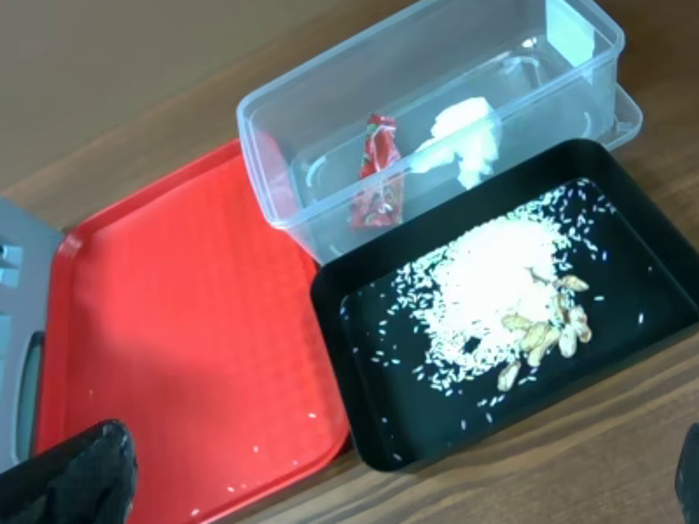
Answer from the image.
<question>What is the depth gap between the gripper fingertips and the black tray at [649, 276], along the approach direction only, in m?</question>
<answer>0.303 metres.</answer>
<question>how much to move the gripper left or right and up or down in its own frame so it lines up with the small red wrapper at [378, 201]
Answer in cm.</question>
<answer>Left by 2.4 centimetres, down by 8.9 centimetres.</answer>
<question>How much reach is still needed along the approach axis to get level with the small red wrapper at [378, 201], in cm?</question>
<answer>35.4 centimetres.</answer>
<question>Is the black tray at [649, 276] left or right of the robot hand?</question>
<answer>Right.</answer>
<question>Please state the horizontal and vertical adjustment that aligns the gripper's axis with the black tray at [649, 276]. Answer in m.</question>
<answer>Right by 0.180 metres, down by 0.129 metres.</answer>
